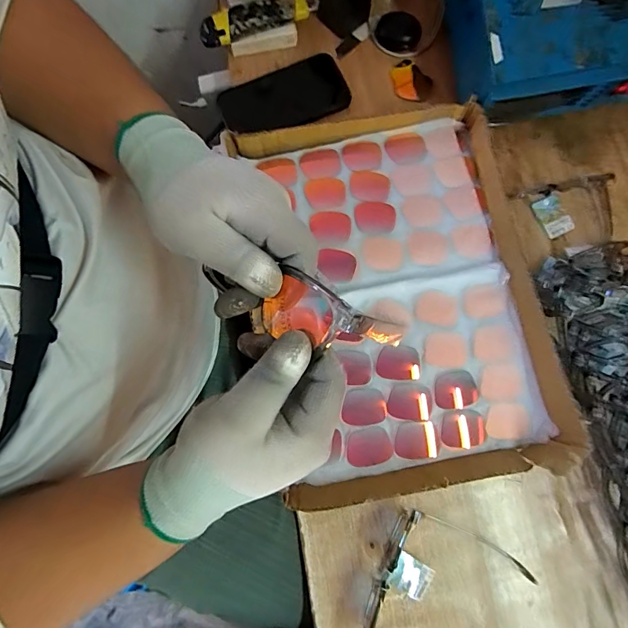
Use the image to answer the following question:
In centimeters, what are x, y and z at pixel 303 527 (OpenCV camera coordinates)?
(-1.2, 23.5, 45.3)

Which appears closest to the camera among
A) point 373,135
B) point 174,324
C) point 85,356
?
point 85,356

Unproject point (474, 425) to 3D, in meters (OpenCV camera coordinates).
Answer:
(0.222, 0.154, 0.567)

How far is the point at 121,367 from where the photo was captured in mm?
312

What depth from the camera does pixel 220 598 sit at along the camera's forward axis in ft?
1.428

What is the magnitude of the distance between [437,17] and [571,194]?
1.139 ft

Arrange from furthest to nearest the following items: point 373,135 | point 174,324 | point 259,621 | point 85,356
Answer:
1. point 373,135
2. point 259,621
3. point 174,324
4. point 85,356

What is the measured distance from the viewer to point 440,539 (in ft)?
1.480

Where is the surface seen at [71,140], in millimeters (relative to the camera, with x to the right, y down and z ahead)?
(-179, -129, 304)

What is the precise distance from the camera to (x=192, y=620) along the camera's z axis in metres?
0.529

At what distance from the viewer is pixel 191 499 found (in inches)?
9.01

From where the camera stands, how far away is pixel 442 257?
1.631ft

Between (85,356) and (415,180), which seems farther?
(415,180)

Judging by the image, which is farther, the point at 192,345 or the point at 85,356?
the point at 192,345

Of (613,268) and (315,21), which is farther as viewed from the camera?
(315,21)

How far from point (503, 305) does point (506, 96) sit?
238 millimetres

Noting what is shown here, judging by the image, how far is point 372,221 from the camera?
1.639 ft

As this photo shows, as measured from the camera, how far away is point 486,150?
1.654 ft

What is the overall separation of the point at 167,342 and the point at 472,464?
0.335 metres

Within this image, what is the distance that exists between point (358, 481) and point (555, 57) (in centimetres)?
51.4

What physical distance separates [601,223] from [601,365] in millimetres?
207

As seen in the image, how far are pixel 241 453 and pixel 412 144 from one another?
0.457 m

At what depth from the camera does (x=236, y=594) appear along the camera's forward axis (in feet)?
1.405
